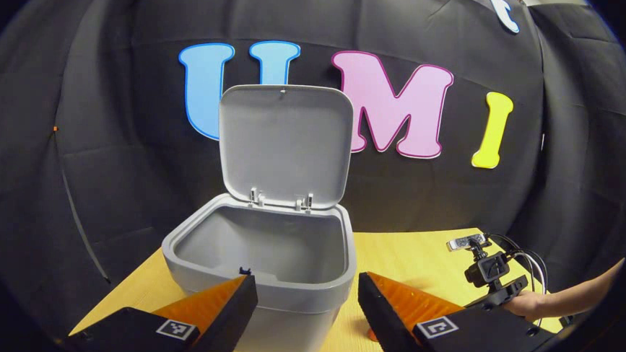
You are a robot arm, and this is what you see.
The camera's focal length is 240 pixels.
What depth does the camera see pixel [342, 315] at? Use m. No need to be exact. 0.41 m
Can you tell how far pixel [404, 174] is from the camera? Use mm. 654 mm
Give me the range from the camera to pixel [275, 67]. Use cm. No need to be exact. 51 cm
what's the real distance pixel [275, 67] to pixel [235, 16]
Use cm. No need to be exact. 21 cm
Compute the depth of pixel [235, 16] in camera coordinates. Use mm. 440 mm
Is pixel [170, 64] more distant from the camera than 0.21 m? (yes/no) yes
